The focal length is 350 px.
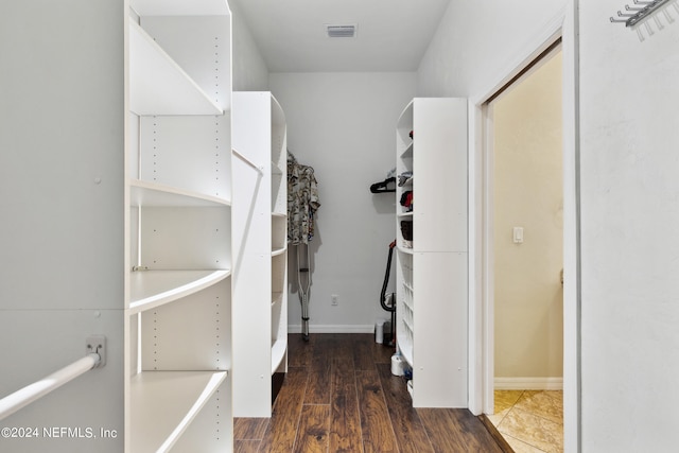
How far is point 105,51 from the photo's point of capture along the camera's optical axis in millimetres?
712

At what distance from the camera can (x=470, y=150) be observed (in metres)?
2.20

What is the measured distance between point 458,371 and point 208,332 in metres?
1.65

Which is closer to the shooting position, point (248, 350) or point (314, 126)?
point (248, 350)

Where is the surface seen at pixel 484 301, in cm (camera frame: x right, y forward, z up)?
(88, 213, -46)

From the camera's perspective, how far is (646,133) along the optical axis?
0.96m

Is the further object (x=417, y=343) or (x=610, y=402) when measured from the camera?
(x=417, y=343)

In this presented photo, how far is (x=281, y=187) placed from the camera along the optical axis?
104 inches

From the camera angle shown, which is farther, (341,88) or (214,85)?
(341,88)

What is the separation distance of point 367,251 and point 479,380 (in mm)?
1856

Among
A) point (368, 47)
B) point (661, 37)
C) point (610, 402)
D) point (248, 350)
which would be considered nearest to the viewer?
point (661, 37)

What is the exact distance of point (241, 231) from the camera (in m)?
2.15

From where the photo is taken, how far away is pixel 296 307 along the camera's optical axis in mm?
3795

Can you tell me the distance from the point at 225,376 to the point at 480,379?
5.22 feet

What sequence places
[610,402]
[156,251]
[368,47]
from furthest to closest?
[368,47]
[156,251]
[610,402]

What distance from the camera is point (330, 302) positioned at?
3.79 meters

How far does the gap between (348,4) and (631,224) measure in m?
2.46

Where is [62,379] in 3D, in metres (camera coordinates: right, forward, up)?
(-0.48, 0.61, -0.27)

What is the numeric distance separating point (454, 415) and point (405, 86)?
3.11 meters

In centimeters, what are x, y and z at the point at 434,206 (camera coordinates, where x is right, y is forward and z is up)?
(61, 224, 13)

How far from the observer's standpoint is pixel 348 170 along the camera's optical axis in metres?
3.78

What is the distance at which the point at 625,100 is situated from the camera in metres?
1.02

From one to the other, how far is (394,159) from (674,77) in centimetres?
295
